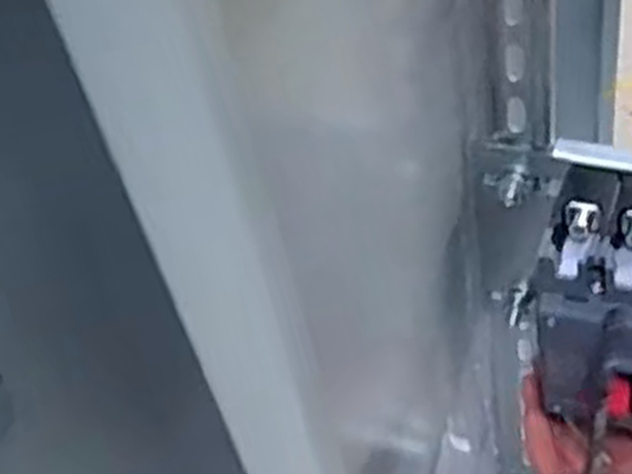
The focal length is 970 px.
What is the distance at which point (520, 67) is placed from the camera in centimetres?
41.6

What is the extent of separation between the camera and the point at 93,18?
197mm

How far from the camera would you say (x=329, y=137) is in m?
0.423

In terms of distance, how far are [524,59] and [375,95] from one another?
6.8cm

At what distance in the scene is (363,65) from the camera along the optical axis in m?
0.420

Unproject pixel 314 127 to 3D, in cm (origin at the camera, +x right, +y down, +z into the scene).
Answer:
(0.0, -4.7, 41.3)

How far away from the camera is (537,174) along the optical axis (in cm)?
45.5

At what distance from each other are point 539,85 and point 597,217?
64 millimetres

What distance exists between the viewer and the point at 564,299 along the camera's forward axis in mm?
421

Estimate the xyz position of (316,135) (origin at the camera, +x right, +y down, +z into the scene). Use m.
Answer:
(0.001, -0.044, 0.415)

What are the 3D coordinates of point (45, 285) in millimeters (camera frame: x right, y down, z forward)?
(-99, 17, 377)

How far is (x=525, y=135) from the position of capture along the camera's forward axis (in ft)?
1.456

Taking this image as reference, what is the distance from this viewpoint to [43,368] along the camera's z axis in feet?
1.258

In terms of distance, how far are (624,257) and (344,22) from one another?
0.525 feet

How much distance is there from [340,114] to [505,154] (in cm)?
8.7

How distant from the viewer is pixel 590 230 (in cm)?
41.9
